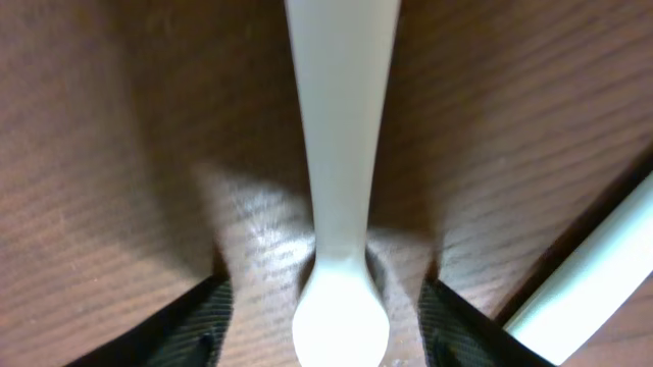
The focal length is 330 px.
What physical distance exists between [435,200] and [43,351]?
139 millimetres

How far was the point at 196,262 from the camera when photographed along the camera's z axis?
9.3 centimetres

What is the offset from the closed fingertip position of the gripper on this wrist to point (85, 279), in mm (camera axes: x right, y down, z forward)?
(-70, -6, 2)

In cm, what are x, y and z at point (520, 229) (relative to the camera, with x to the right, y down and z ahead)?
(5.1, 1.2, 8.5)

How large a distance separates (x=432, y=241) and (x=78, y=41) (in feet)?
0.302

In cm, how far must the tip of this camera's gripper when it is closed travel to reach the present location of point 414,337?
3.5

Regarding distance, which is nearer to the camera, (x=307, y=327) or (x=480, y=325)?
(x=480, y=325)

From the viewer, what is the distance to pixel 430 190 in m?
0.080

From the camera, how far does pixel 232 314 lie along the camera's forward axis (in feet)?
0.336

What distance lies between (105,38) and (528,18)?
0.082 metres

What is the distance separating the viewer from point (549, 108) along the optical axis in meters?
0.070

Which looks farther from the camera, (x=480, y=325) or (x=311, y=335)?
(x=311, y=335)

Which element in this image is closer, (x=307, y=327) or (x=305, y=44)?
(x=305, y=44)

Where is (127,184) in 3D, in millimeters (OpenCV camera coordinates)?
(-48, 0, 81)

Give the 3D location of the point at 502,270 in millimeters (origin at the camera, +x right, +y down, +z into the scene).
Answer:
(50, 25, 92)

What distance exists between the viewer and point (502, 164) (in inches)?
3.02

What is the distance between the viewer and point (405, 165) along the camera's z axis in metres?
0.077

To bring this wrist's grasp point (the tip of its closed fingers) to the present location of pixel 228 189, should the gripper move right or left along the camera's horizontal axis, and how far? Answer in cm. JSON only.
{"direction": "left", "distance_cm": 2.3}

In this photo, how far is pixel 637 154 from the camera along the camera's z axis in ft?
0.246

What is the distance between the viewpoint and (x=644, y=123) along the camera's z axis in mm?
72

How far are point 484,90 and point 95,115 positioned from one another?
8.5cm

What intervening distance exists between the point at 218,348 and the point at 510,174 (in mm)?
91

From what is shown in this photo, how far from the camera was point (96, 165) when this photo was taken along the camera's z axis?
0.259ft
